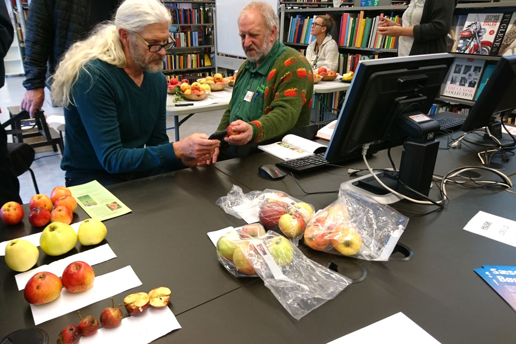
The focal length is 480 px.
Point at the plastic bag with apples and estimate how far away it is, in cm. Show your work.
Location: (279, 269)
Edges: (222, 236), (332, 298)
Span in pixels = √((332 - 222)² + (298 - 236)²) = 126 px
True span ≈ 28.1 cm
Distance from the camera = focal length × true span / span in pixels = 480 × 28.1 / 126 = 107.0 cm
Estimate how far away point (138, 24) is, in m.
1.611
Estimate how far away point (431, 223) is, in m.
1.281
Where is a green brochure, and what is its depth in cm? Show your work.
Location: (98, 201)
Edges: (69, 187), (126, 213)
Span in pixels = √((126 - 69)² + (213 - 187)²) = 63 px
True span ≈ 17.7 cm
Distance from the camera = focal length × true span / span in pixels = 480 × 17.7 / 63 = 134.9 cm
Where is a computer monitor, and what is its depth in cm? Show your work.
Location: (393, 115)
Edges: (386, 192), (404, 57)
Span in pixels = √((404 - 386)² + (192 - 57)²) = 136 px
True span ≈ 38.4 cm
Distance from the camera = focal length × true span / span in pixels = 480 × 38.4 / 136 = 135.5 cm
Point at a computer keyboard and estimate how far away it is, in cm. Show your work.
Location: (304, 163)
Edges: (276, 165), (327, 160)
Span in pixels = √((327 - 276)² + (165 - 160)²) = 51 px
True span ≈ 17.1 cm
Distance from the camera = focal length × true span / span in pixels = 480 × 17.1 / 51 = 160.9 cm
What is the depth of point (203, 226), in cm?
124.6
